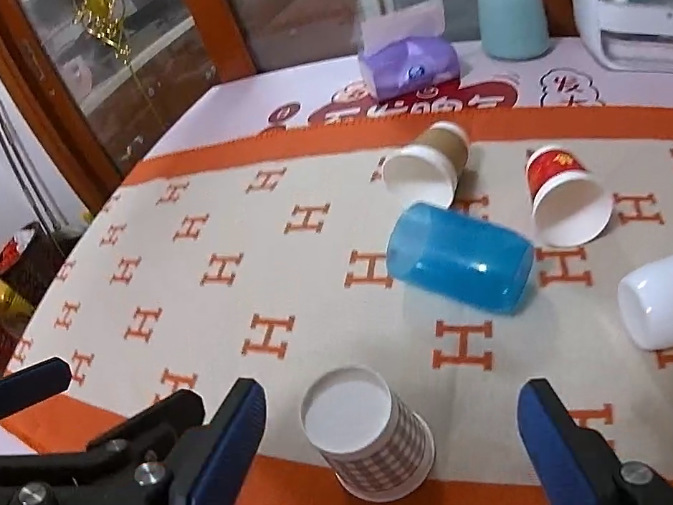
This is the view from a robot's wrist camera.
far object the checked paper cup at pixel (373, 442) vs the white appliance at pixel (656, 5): The white appliance.
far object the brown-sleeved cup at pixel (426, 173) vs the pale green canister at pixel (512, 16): The pale green canister.
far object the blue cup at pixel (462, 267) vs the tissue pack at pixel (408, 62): The tissue pack.
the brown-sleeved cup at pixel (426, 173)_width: 9.1 cm.
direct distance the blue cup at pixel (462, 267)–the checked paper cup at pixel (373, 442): 15.7 cm.
